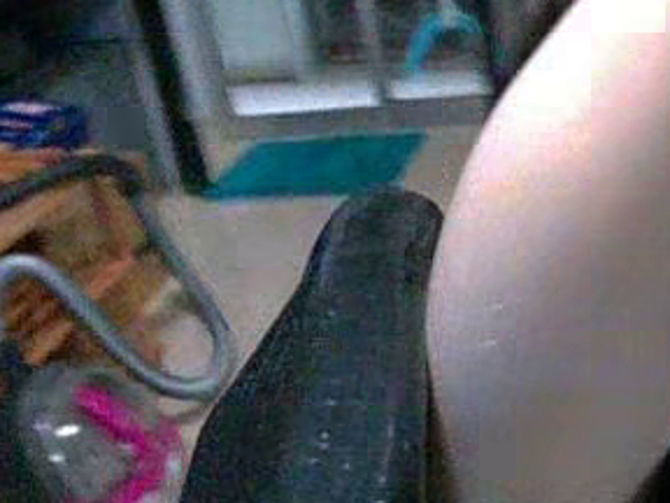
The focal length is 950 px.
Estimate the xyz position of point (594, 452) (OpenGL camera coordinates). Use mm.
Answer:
(17, -13, -63)

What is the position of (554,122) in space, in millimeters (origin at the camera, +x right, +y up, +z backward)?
(14, 8, -57)

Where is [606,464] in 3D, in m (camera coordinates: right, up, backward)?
(0.018, -0.014, -0.064)

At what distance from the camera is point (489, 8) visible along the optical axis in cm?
110.5

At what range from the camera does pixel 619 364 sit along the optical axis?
60 mm

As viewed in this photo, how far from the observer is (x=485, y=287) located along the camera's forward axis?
0.061 metres

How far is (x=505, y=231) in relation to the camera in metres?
0.060

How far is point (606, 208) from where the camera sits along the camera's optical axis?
57mm

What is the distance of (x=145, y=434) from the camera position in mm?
1215

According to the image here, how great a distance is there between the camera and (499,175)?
60 mm

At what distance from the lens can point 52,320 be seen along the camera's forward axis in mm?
1333

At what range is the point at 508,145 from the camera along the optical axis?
60 millimetres
